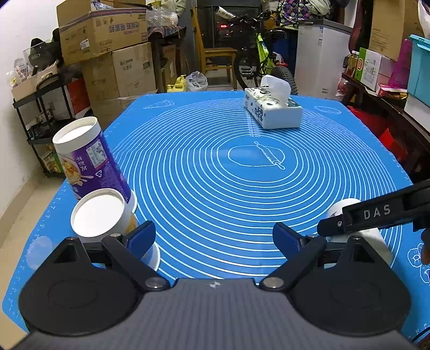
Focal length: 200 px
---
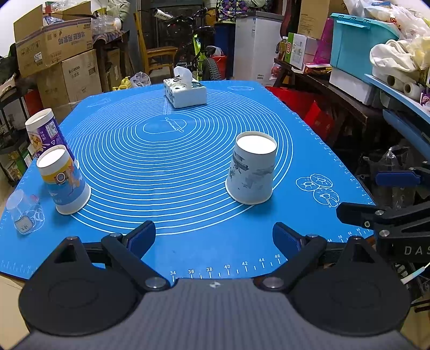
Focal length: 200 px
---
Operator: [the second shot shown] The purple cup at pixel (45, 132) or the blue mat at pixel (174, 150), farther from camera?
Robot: the blue mat
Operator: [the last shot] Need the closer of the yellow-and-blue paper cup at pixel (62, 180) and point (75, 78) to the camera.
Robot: the yellow-and-blue paper cup at pixel (62, 180)
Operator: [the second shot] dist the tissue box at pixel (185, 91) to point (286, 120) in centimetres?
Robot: 26.2 cm
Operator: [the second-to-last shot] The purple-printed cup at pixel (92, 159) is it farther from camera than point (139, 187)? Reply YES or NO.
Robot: NO
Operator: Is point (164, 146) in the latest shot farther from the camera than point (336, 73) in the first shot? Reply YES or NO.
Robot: NO
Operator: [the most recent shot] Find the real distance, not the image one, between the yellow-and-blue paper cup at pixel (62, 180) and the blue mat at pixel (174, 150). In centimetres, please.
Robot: 19.9 cm
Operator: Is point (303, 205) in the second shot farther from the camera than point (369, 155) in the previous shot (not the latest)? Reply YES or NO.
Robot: NO
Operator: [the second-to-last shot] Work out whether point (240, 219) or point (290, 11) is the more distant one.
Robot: point (290, 11)
